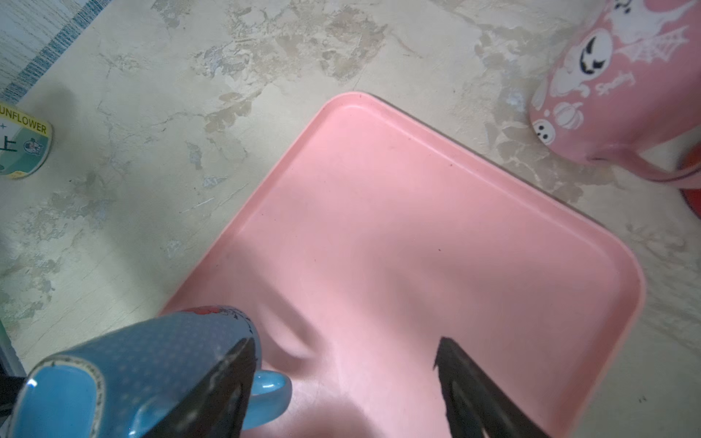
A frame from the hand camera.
If a perception system reported the pink mug's side relative to the gripper in the camera view with left and right swapped by a bug, which side would it report, right or left?
a. left
b. right

a.

Would the horizontal pixel coordinate of the centre be larger than that of the pink mug?
a. no
b. yes

a.

